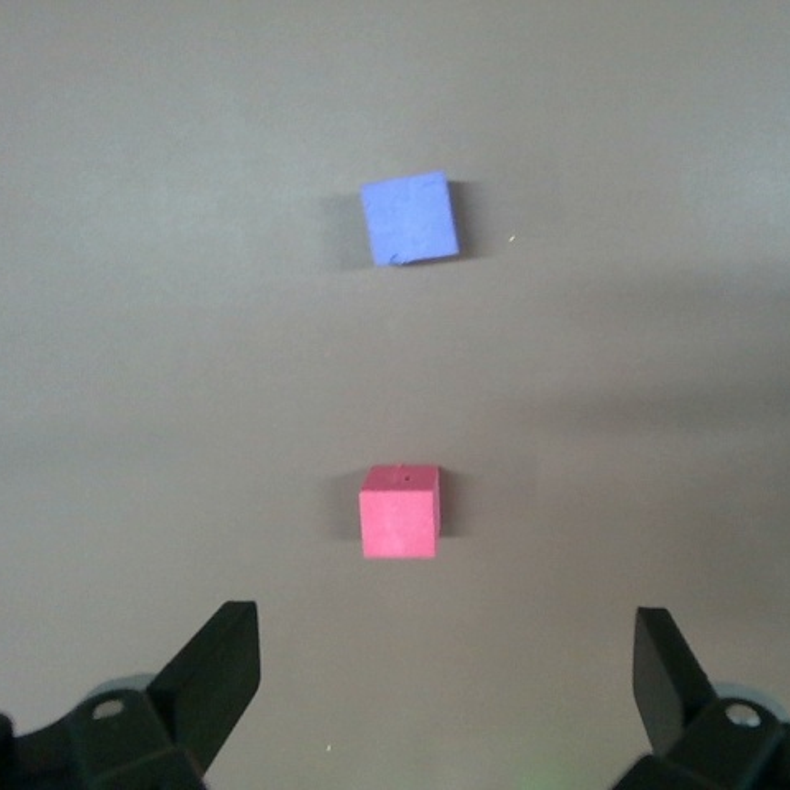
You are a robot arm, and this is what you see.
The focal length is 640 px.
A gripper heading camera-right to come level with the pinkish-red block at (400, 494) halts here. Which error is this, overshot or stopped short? overshot
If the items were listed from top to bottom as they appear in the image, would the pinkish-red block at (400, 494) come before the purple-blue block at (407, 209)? no
